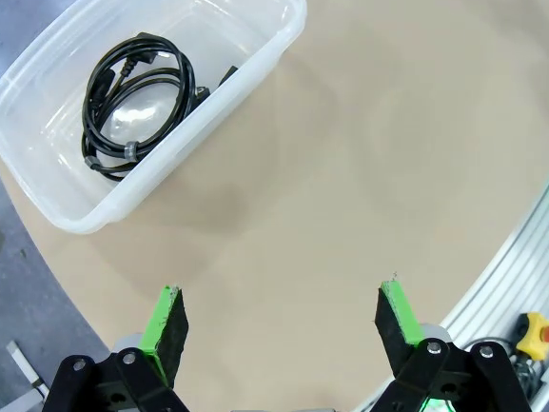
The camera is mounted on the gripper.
Find the distance between pixel (x=205, y=383) and the camera.
Answer:
Approximately 36.0 centimetres
For this image, determine the depth of pixel (x=441, y=109).
Answer:
Approximately 43.4 centimetres
Estimate the distance that separates pixel (x=145, y=102) and pixel (x=205, y=383).
Answer:
Approximately 34.2 centimetres
Would you say pixel (x=145, y=102) is behind pixel (x=5, y=95), depth-wise, from the camera's view? Reply YES or NO.
Answer:
YES
